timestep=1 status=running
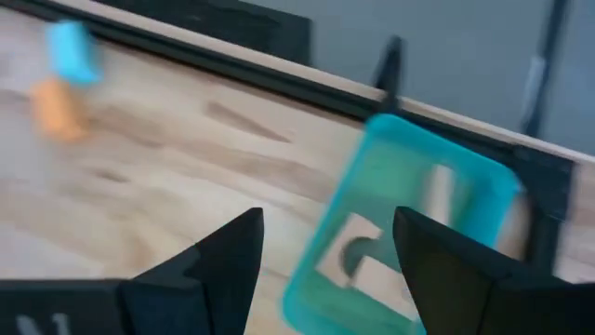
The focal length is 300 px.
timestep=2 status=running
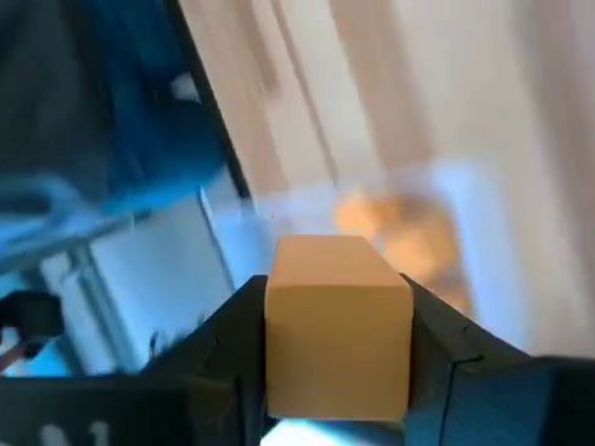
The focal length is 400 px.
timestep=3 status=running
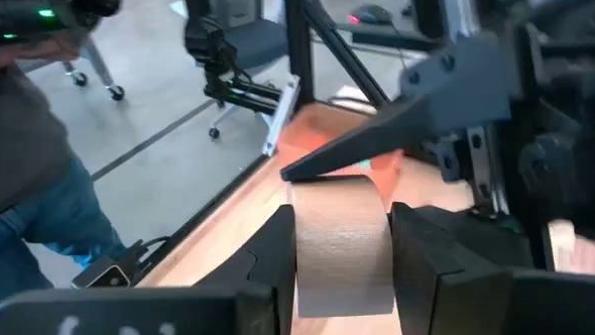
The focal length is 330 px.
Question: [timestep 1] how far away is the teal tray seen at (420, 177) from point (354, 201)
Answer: 7.2 cm

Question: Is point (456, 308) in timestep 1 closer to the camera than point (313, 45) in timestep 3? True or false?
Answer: true

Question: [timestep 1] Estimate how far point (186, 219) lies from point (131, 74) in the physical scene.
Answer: 18.7 cm

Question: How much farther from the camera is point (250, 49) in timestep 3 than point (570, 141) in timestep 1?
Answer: 58.8 cm

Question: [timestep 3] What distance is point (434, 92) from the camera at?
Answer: 11.0 cm

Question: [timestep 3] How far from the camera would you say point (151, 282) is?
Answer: 41.9 cm

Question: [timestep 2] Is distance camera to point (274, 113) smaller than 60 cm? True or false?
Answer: true

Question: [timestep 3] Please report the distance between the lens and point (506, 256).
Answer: 10.7 cm

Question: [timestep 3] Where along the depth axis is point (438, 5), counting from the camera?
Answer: 14.9 cm

